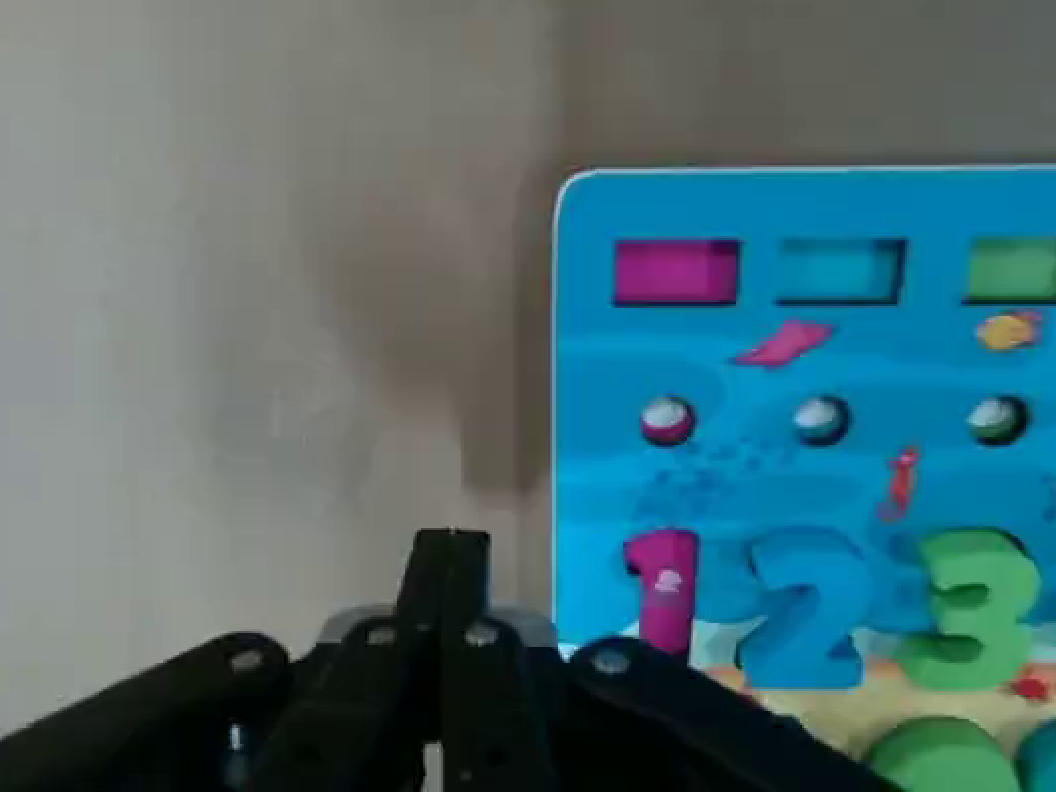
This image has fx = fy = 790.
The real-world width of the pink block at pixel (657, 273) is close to 1.3 cm.
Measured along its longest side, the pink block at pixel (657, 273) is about 2.4 cm.
